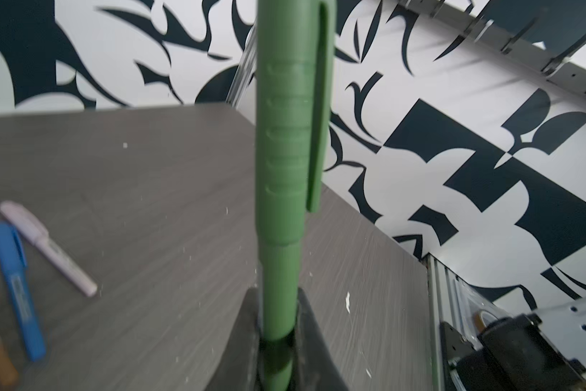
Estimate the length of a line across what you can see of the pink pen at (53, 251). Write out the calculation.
Physical size ≈ 14.5 cm
Edges: (3, 201), (95, 293)
Size in the image = √((95 − 3)² + (293 − 201)²) = 130 px
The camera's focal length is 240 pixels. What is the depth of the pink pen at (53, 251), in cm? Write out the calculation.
Distance from the camera = focal length × physical size ÷ size in the image = 240 × 14.5 ÷ 130 = 26.8 cm
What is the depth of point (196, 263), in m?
0.328
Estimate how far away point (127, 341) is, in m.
0.235
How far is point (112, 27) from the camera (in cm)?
44.9
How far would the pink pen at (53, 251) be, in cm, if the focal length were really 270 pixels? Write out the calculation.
Distance from the camera = focal length × physical size ÷ size in the image = 270 × 14.5 ÷ 130 = 30.1 cm
